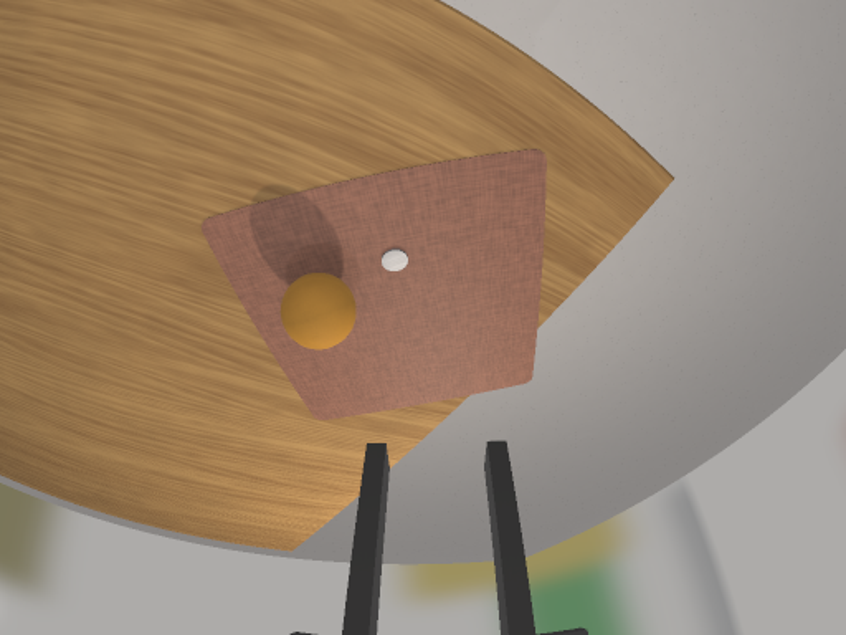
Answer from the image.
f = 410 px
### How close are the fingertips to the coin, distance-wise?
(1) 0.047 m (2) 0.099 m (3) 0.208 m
(3)

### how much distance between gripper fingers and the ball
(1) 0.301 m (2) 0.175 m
(2)

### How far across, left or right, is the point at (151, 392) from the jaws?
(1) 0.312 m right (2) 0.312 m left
(2)

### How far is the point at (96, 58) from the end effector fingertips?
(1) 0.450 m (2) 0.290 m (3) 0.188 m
(2)

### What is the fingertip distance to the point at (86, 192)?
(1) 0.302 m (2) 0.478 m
(1)

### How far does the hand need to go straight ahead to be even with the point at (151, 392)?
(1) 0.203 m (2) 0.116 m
(1)

